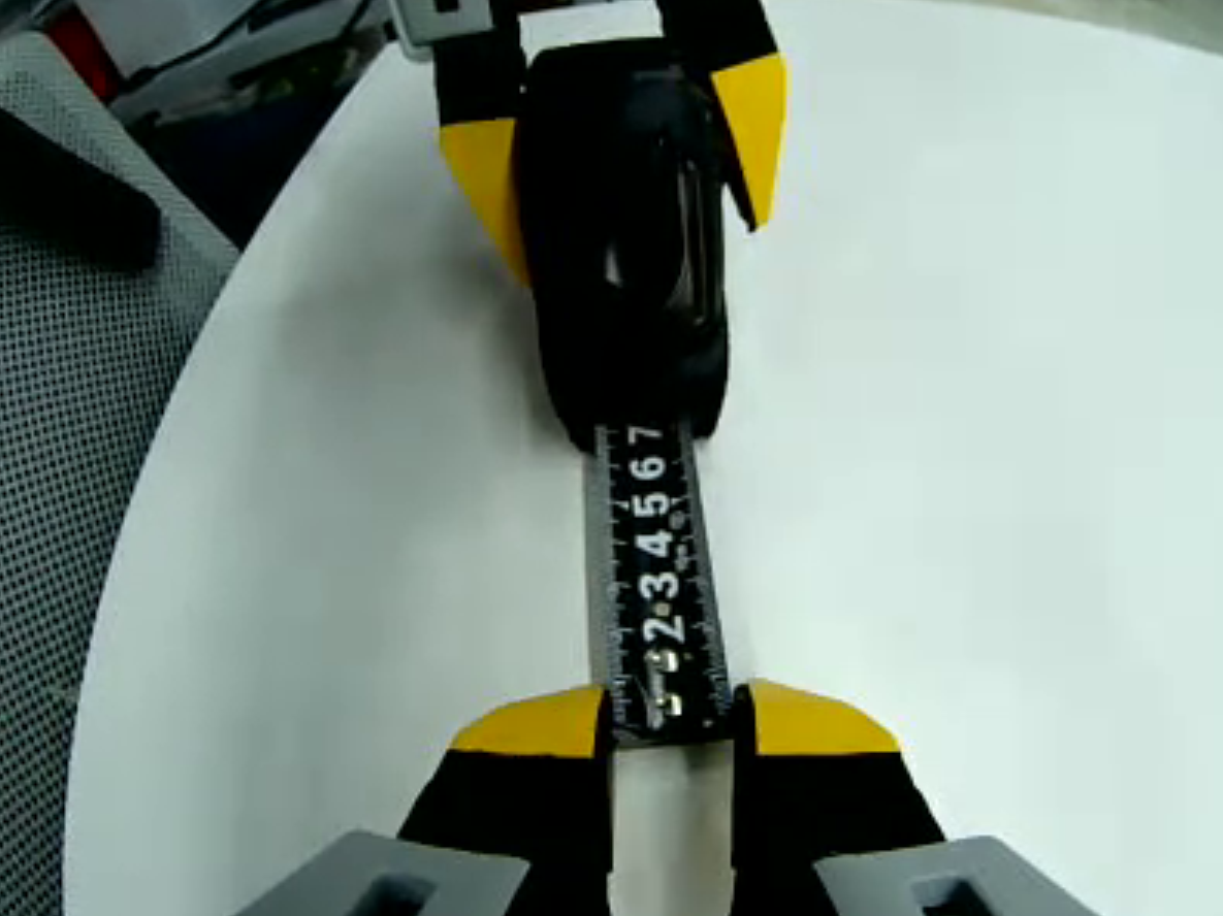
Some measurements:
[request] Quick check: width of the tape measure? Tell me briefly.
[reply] Best guess: 2.3 cm.
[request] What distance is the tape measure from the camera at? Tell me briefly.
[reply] 11.6 cm from the camera.
